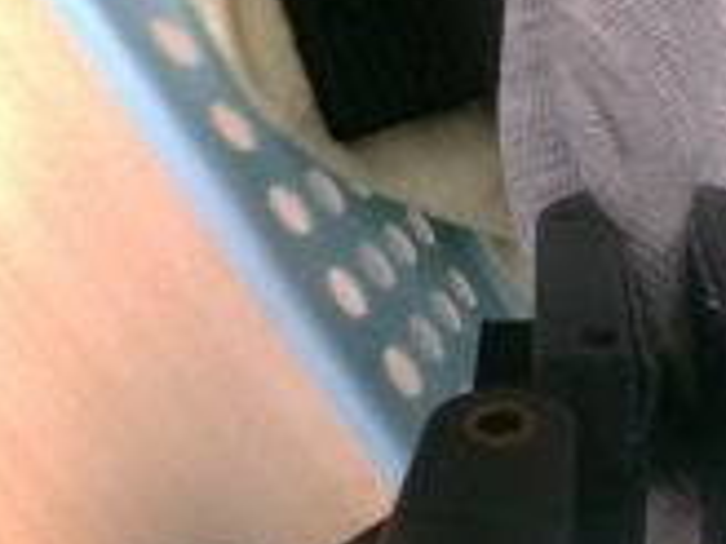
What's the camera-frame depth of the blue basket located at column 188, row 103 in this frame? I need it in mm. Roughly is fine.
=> 143 mm
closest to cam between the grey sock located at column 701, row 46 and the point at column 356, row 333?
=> the grey sock located at column 701, row 46
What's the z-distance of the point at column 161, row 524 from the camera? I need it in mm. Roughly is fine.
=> 253 mm
